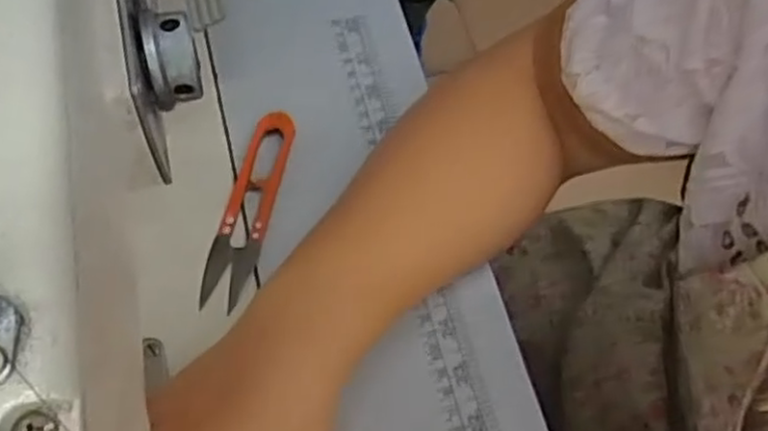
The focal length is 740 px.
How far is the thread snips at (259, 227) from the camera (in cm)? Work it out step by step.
Opposite edges: (275, 111), (203, 307)
True size ≈ 11.5 cm
Apparent size = √((275 - 203)² + (307 - 111)²) = 209 px
Distance from the camera = focal length × true size / apparent size = 740 × 11.5 / 209 = 40.7 cm
